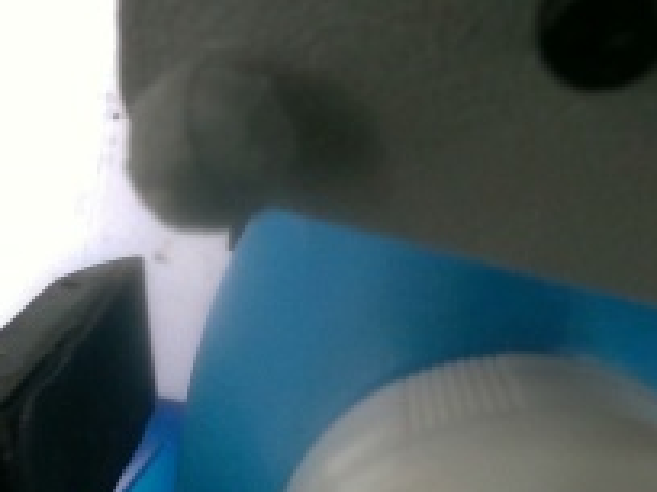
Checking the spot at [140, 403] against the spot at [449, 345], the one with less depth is the spot at [449, 345].
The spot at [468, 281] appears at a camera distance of 7.1 centimeters.
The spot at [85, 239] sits 37.5 centimeters from the camera.
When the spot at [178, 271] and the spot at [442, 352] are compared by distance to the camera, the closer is the spot at [442, 352].
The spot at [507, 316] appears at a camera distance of 7.0 centimeters.
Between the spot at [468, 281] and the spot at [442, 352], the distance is 0.8 centimeters.
